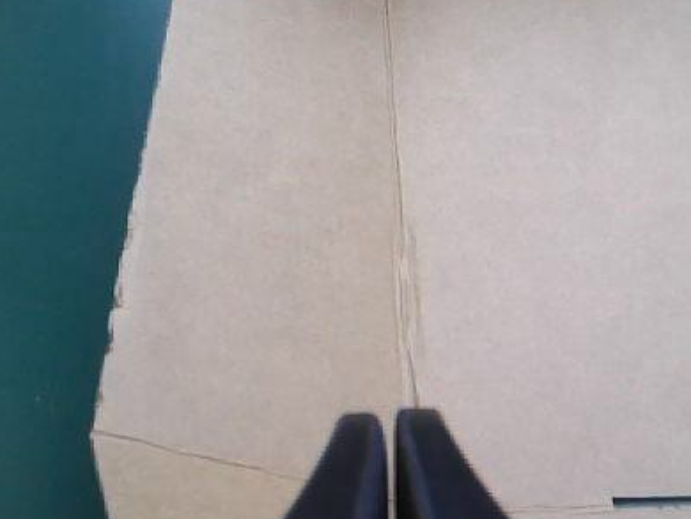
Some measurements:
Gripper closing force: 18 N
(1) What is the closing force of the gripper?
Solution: The gripper's closing force is 18 N.
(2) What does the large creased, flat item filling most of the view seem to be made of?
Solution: Brown cardboard
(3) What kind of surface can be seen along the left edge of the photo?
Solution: It is a plain, dark teal-green surface.
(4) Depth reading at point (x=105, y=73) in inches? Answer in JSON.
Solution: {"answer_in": 16.2}
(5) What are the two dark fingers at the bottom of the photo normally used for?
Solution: They are used for gripping and picking up objects.
